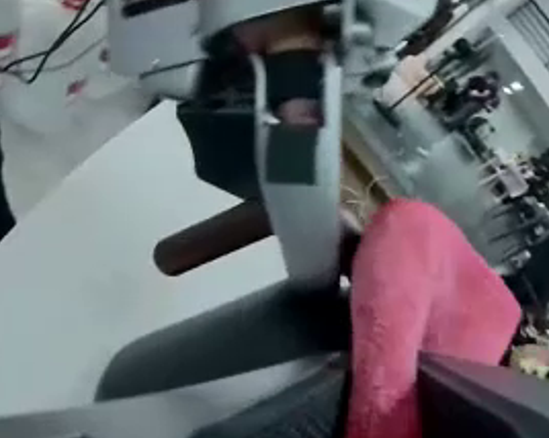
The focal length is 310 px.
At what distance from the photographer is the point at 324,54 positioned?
115 mm

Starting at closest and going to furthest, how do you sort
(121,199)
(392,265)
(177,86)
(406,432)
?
(406,432), (392,265), (177,86), (121,199)

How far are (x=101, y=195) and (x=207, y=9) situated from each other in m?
0.262

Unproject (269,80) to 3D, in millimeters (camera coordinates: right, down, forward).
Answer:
(-4, -57, 126)

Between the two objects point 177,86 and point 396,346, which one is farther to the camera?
point 177,86

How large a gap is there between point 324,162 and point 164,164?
0.319m

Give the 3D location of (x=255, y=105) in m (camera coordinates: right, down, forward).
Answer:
(-0.010, -0.049, 0.133)

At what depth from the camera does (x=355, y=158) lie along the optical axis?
2181 mm

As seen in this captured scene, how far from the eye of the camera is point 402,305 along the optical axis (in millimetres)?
99

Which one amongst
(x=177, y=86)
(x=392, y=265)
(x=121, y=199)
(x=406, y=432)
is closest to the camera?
(x=406, y=432)

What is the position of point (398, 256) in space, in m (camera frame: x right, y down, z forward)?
(0.046, 0.015, 0.110)

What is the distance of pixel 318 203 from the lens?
12.6 centimetres

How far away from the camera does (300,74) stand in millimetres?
120

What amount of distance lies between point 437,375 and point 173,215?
1.084 ft

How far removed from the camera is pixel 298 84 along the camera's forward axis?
121 millimetres

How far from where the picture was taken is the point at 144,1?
0.133 meters

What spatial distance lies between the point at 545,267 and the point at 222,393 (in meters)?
2.652

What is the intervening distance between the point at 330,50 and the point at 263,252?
1.054 feet

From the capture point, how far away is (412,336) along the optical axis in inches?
3.69

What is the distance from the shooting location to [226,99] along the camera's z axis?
0.475 ft

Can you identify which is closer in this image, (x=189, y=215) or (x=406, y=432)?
(x=406, y=432)

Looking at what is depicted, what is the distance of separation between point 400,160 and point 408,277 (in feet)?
8.957

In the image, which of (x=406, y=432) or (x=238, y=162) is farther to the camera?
(x=238, y=162)
